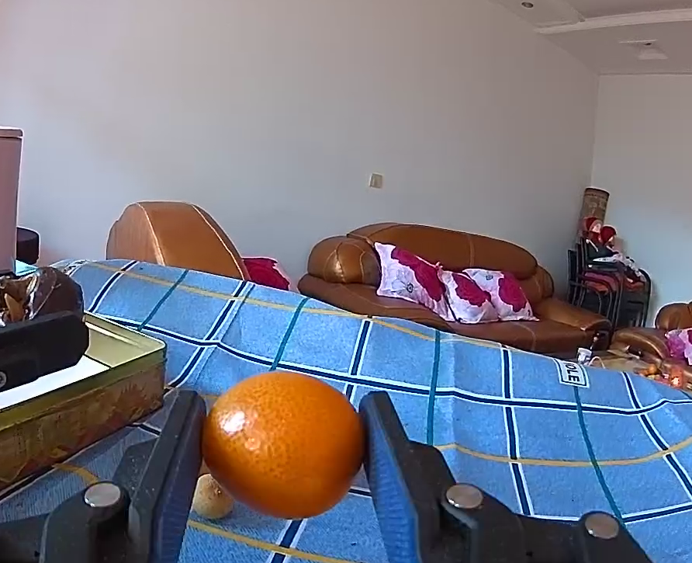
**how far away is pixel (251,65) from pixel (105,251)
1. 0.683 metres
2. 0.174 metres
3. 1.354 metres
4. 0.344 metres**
3

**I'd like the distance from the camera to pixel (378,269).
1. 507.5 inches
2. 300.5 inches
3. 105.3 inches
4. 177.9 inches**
3

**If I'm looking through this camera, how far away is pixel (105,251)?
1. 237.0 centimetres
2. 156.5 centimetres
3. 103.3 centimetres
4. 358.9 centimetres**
1

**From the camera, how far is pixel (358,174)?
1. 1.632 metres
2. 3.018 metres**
2

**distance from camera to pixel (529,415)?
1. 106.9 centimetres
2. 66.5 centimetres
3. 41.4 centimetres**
3

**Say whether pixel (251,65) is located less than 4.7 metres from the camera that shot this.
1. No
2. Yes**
2

